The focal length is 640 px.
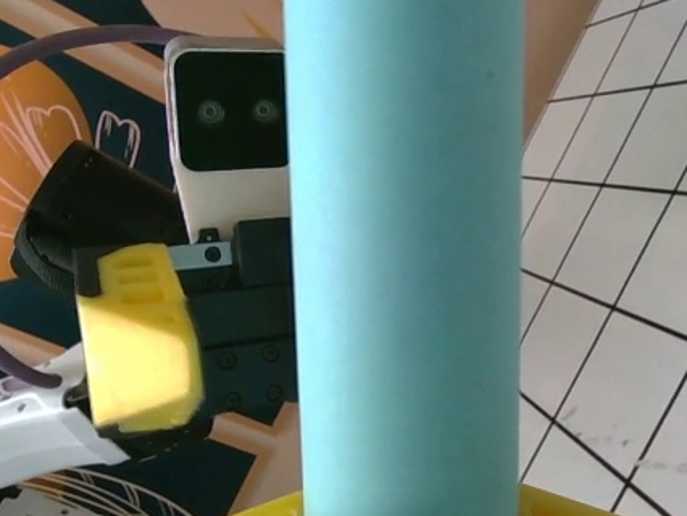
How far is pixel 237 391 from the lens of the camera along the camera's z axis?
23.3 centimetres

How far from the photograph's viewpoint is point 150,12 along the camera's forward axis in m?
0.707

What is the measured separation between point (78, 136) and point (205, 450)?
404mm

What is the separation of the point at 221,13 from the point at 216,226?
552 millimetres

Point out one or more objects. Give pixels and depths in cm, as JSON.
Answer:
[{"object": "paper", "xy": [400, 212], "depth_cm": 4.8}]

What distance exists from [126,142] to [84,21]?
0.129m

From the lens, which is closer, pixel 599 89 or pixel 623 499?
pixel 623 499

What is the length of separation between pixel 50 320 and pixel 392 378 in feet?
2.502

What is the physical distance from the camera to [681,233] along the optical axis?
17.43 inches

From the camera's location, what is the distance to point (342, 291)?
0.050 m

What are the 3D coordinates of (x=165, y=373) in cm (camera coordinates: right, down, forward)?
(-4.5, 3.0, 16.6)

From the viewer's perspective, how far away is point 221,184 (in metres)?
0.233

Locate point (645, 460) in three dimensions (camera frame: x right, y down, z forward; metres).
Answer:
(0.191, 0.128, 0.382)

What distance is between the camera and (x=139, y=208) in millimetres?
293

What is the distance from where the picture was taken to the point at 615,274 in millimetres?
493

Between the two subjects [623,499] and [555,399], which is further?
[555,399]

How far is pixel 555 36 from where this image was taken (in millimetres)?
788
